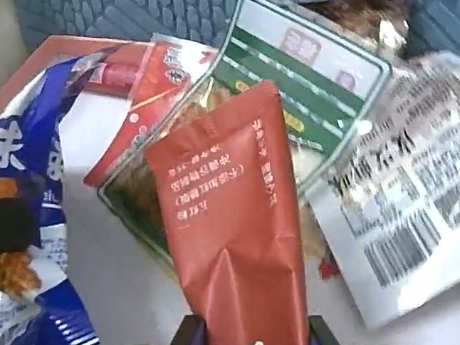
If this shot were displayed mirrored, like a selfie preview, is the red packet at pixel (223, 170) on the left or right of the barcode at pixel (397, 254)?
Answer:
Right
If a sheet were pulled sideways across the picture so it covered the barcode before the red packet at pixel (223, 170), which side would it come from, left or right?
Answer:
Right
If you cropped rows off the top of the photo one at a time, which of the red packet at pixel (223, 170) or the barcode would disappear first?
Answer:
The red packet
A shout from the camera bounces off each object. Which of the red packet at pixel (223, 170) or the barcode sends its echo back slower?
Answer:
The barcode
With only the camera's flash lighting them and equally reflective surfaces, which should I tell someone will look dimmer, the red packet at pixel (223, 170) or the barcode?
Answer:
The barcode
